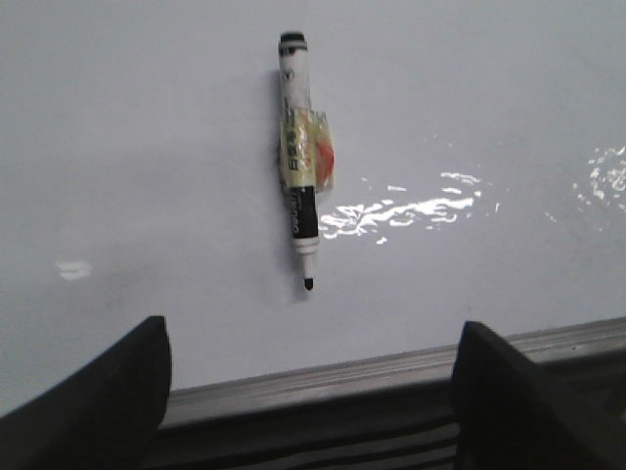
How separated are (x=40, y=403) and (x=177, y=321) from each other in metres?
0.203

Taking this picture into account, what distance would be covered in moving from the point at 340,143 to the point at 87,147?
0.140 m

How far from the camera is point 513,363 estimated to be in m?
0.093

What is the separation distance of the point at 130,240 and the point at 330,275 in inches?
4.47

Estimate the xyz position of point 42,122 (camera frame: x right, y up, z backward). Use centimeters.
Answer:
(-14.7, 5.0, -26.4)

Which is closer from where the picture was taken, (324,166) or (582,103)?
(324,166)

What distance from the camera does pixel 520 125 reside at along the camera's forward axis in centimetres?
28.0

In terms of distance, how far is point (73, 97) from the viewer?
0.868 feet

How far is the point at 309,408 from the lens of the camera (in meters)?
0.274

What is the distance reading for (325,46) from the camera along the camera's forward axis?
272 millimetres

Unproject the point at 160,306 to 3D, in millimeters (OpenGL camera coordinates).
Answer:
(-86, -51, -272)

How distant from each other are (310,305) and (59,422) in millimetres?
212

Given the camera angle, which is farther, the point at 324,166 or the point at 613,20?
the point at 613,20

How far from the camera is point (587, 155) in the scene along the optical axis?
283mm

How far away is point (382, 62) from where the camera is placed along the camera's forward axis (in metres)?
0.274

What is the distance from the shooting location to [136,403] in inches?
3.75

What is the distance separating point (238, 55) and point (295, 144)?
0.066m

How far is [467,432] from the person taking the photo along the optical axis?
10.7 centimetres

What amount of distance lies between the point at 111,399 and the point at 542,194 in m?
0.264

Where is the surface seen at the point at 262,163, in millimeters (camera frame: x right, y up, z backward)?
(-29, 29, -272)
